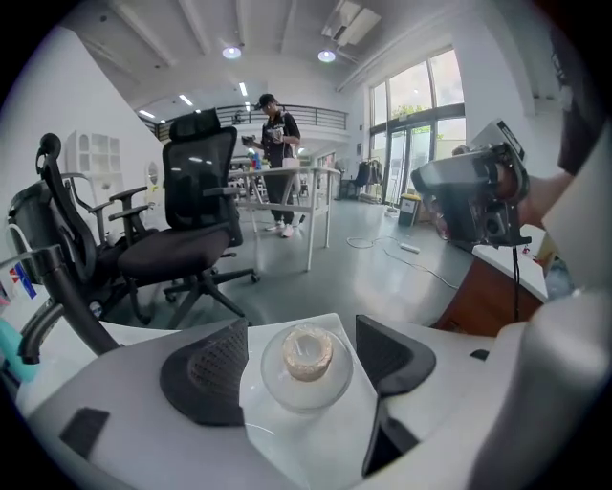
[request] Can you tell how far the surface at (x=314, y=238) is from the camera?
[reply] ~173.0 centimetres.
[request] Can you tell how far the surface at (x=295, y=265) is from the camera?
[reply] ~120.0 centimetres.
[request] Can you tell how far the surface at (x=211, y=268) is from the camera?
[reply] ~102.1 centimetres.
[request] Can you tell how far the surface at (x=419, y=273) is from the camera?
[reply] ~106.1 centimetres.
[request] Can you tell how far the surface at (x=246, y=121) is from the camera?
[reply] ~378.5 centimetres.
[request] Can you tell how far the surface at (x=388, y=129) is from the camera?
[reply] ~327.3 centimetres.
